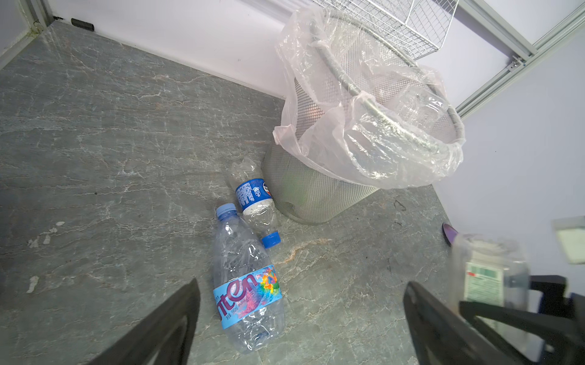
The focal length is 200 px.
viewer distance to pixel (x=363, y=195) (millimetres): 339
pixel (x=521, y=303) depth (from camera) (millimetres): 202
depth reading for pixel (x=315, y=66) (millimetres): 221
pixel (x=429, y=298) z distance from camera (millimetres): 80
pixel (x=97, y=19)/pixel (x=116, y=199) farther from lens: pixel (x=97, y=19)
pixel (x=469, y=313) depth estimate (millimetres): 219
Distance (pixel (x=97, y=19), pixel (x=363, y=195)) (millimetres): 680
